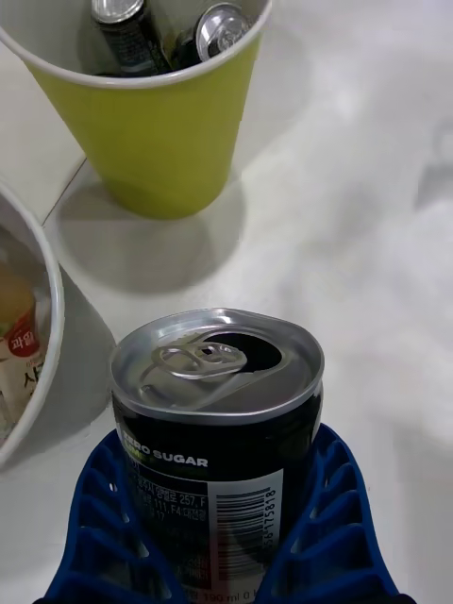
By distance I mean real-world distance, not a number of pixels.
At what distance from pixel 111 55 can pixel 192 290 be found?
256 millimetres

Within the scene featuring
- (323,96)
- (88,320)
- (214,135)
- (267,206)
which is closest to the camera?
(88,320)

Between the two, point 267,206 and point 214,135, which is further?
point 267,206

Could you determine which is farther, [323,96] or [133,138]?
[323,96]

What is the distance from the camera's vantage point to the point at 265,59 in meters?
0.521

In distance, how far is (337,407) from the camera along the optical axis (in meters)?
0.404

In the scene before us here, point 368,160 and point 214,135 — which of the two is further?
point 368,160

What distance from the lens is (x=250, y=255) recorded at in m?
0.445

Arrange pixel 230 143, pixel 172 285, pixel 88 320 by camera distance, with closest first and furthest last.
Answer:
1. pixel 88 320
2. pixel 230 143
3. pixel 172 285

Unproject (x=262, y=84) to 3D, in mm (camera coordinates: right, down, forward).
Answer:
(52, -304, 510)

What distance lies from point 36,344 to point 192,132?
21.2cm

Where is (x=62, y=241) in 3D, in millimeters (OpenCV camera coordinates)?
(-194, -75, 441)

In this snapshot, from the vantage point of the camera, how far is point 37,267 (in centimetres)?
29.2

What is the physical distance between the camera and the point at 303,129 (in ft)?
1.617

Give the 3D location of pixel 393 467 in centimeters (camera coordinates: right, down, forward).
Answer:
(17.8, 17.4, 39.0)

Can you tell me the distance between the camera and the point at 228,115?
308mm

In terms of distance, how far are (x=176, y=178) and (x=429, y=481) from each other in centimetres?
40.7

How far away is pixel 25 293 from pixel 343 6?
2.008ft

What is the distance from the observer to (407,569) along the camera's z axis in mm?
366

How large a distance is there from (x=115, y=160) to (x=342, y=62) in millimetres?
393

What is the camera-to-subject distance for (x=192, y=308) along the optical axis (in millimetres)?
425

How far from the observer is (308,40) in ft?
1.748

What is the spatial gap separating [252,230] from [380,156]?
0.205 metres
